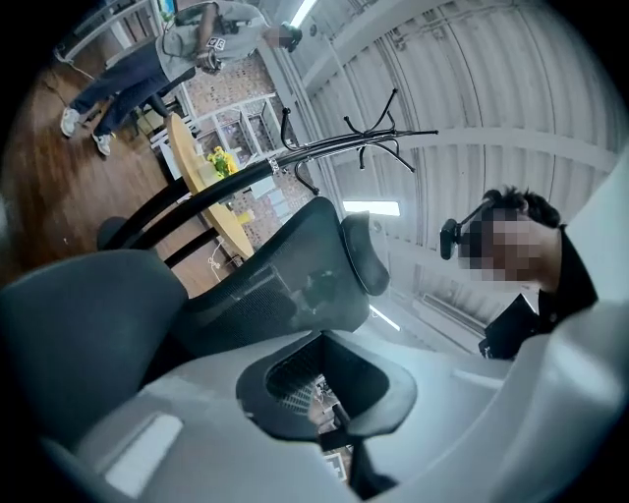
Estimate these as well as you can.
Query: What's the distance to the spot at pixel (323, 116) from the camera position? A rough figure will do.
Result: about 79 in
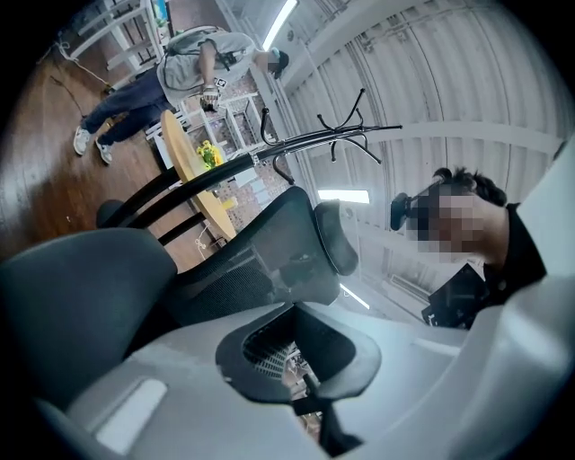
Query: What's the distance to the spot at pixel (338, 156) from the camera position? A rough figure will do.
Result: about 79 in
